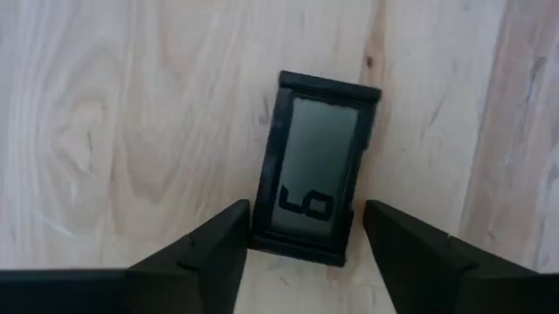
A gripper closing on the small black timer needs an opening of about 2.9 centimetres.
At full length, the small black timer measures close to 5.5 centimetres.
